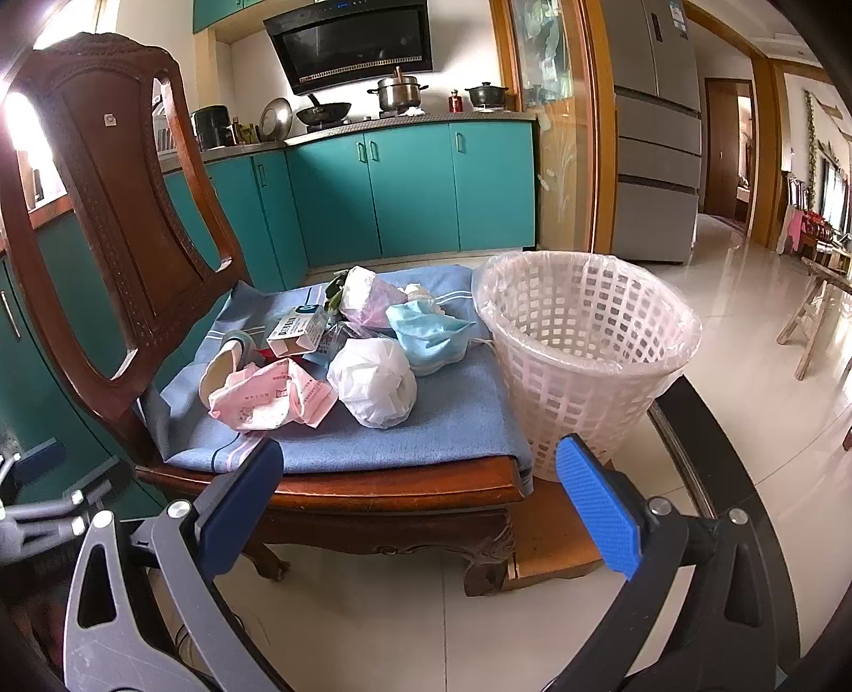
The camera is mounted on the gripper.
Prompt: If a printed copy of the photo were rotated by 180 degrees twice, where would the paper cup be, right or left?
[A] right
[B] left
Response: [B]

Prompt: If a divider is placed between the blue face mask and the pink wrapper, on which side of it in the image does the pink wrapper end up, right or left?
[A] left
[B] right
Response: [A]

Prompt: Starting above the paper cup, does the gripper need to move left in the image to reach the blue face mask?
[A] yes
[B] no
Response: [B]

